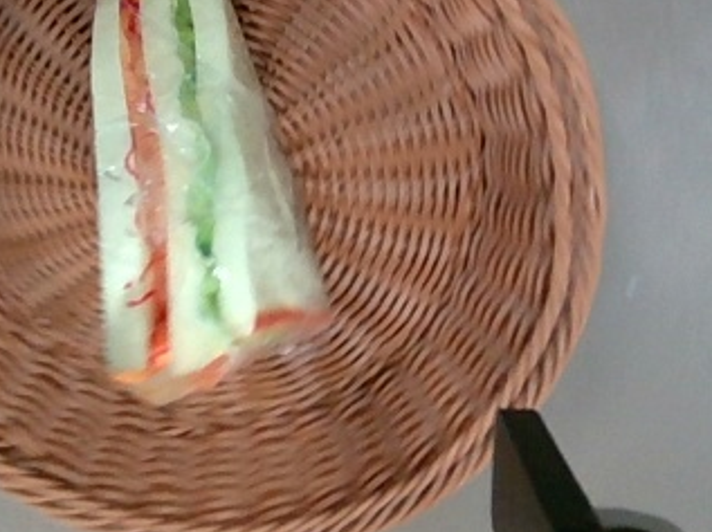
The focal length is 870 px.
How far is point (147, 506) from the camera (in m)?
0.352
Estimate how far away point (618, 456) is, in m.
0.370
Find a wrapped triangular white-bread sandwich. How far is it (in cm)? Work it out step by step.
Position in the image: (180, 180)
Edges: (99, 199), (278, 148)
Span in pixels = √((278 − 99)² + (199 − 148)²) = 186 px
Real span ≈ 6.1 cm
Distance from the camera = focal length × real span ÷ span in pixels = 870 × 6.1 ÷ 186 = 28.5 cm
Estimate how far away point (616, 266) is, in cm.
34.8
